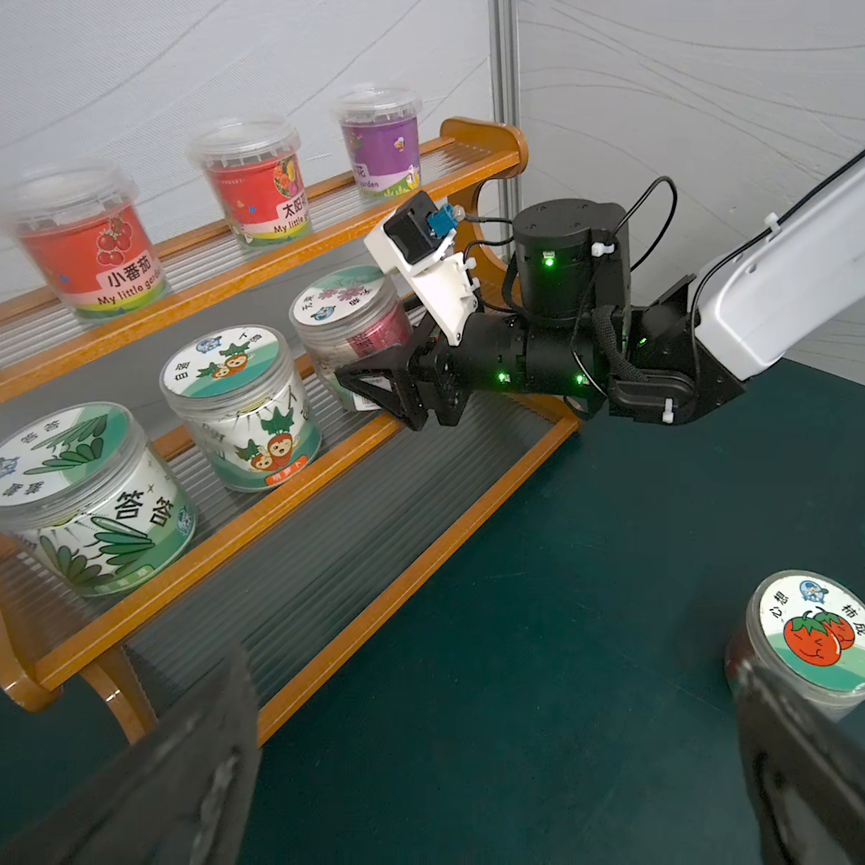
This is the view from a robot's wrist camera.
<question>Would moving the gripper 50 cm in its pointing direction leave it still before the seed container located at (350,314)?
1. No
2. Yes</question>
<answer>1.</answer>
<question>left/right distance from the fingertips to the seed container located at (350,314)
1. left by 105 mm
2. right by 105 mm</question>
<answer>1.</answer>
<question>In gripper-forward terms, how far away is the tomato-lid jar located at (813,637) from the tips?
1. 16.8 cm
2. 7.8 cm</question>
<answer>1.</answer>
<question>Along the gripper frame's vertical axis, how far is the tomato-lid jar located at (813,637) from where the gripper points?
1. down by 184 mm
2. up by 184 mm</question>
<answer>1.</answer>
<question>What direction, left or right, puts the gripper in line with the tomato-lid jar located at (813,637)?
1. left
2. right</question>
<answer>2.</answer>
